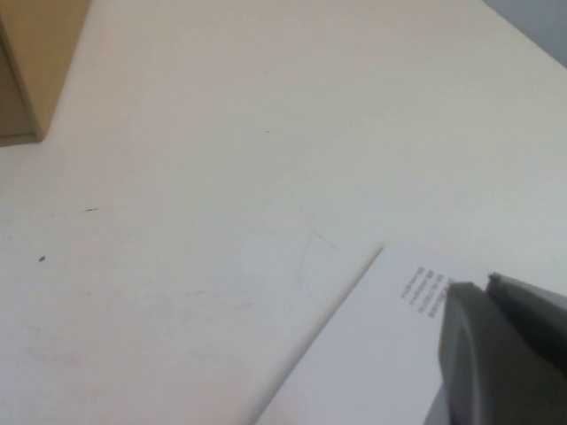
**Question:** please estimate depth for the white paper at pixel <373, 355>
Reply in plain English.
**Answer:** The range from the camera to the white paper at pixel <373, 355> is 255 millimeters.

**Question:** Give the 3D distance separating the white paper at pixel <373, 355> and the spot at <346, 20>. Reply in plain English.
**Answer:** Measured in 3D, the distance from the white paper at pixel <373, 355> to the spot at <346, 20> is 407 millimeters.

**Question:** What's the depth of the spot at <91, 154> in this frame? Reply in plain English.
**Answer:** From where the picture was taken, the spot at <91, 154> is about 401 millimeters away.

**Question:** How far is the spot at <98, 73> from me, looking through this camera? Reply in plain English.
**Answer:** The spot at <98, 73> appears at a camera distance of 501 millimeters.

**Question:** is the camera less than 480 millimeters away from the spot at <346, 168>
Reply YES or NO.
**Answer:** YES.

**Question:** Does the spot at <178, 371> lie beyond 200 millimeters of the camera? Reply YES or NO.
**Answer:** YES.

